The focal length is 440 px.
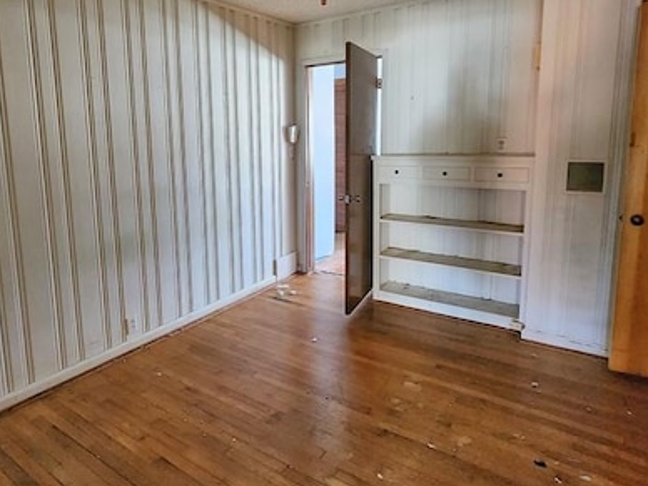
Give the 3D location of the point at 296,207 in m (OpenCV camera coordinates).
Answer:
(-0.30, -0.38, 4.50)

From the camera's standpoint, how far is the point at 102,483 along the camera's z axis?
1.86 m

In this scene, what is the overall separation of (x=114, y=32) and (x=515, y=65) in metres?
2.75

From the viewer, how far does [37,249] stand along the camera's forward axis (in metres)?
2.30

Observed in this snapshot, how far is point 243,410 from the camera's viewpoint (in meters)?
2.39

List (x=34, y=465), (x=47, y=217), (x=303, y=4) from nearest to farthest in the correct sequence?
(x=34, y=465)
(x=47, y=217)
(x=303, y=4)

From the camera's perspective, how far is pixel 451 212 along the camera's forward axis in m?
3.69

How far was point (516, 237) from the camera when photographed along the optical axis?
3488mm

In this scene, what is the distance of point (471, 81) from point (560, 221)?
3.98ft

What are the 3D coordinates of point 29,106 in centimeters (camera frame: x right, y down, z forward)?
(-158, -73, 214)

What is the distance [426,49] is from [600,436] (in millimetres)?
2734

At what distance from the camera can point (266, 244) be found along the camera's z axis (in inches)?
163

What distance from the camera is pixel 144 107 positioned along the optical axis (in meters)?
2.74

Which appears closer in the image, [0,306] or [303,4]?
[0,306]

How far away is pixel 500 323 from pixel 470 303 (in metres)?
0.26

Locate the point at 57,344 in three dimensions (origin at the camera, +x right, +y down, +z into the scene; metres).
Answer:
(-1.56, 0.58, 2.50)

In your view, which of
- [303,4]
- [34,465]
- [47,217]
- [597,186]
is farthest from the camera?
[303,4]

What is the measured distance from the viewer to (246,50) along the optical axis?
354 centimetres

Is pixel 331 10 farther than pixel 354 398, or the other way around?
pixel 331 10

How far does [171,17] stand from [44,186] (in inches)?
56.6

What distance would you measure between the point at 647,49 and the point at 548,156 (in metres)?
0.74

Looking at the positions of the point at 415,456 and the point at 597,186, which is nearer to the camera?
the point at 415,456

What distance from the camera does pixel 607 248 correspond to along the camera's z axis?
2.90 m
